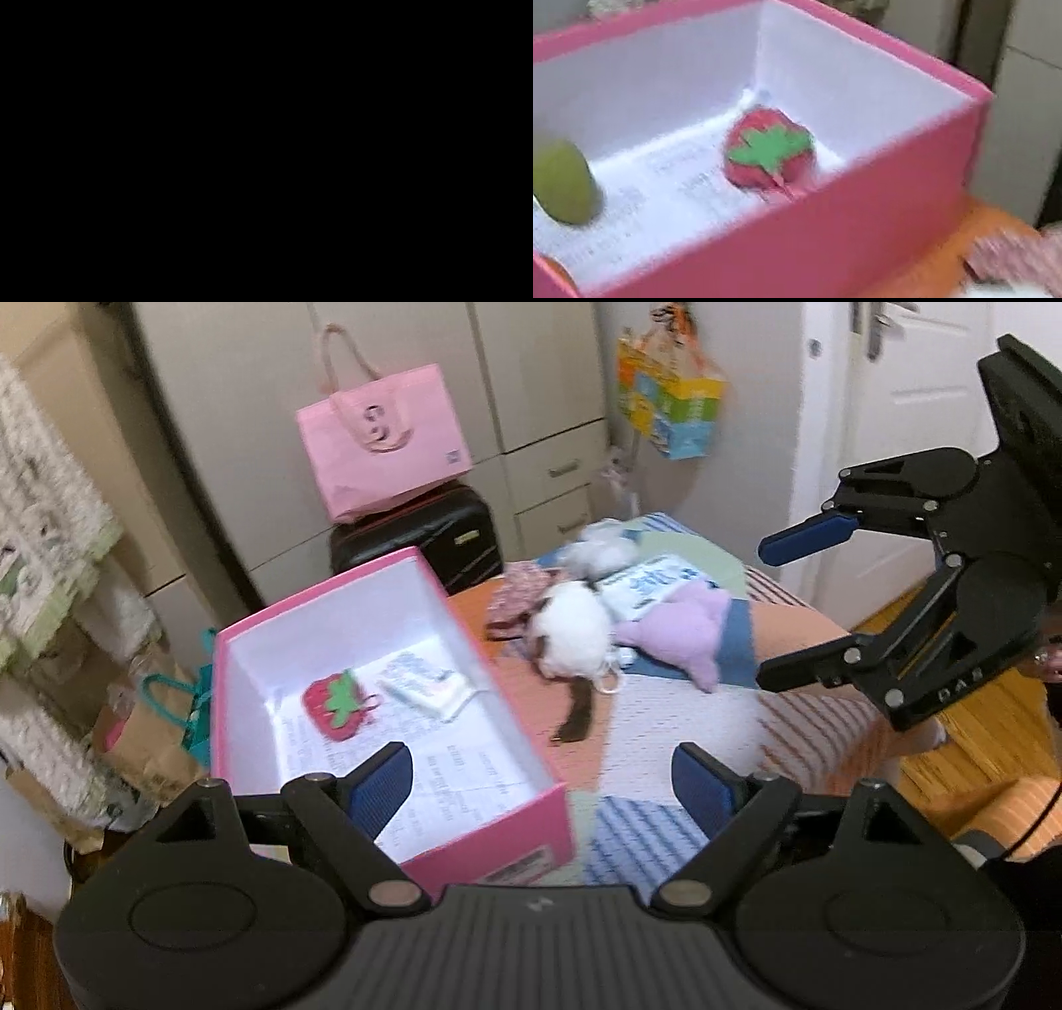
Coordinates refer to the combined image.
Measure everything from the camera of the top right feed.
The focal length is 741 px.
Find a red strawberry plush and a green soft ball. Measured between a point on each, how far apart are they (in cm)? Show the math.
Red strawberry plush: at (768, 150), depth ≈ 49.5 cm
Green soft ball: at (563, 181), depth ≈ 44.0 cm
Offset in the image plane ≈ 12.7 cm
Depth offset = 49.5 - 44.0 = 5.5 cm
Total distance = sqrt(offset in the image plane^2 + depth offset^2) = sqrt(12.7^2 + 5.5^2) = 13.8 cm
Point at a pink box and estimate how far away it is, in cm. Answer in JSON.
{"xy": [719, 288], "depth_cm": 32.1}
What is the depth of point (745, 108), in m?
0.59
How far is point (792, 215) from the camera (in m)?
0.34
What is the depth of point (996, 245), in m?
0.41
